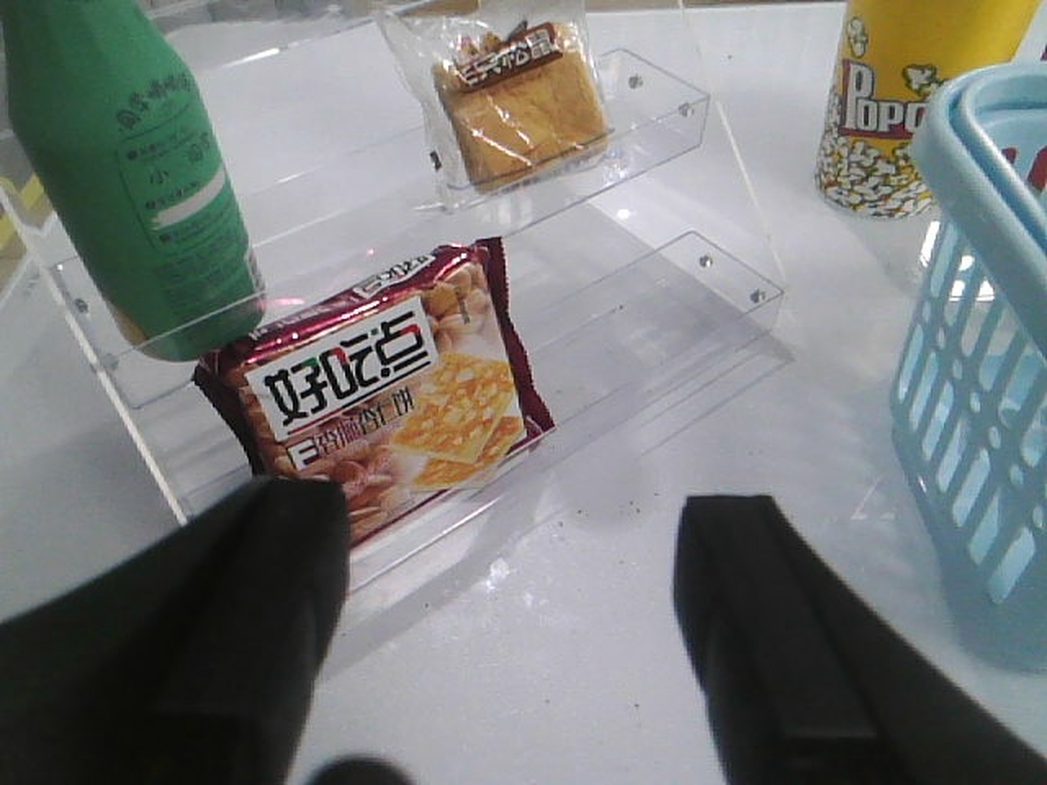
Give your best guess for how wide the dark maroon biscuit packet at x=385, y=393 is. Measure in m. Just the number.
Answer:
0.136
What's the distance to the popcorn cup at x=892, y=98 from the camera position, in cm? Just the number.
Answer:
51.2
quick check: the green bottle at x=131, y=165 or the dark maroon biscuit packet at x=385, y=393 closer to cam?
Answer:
green bottle
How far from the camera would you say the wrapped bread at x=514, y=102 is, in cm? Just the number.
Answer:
40.7
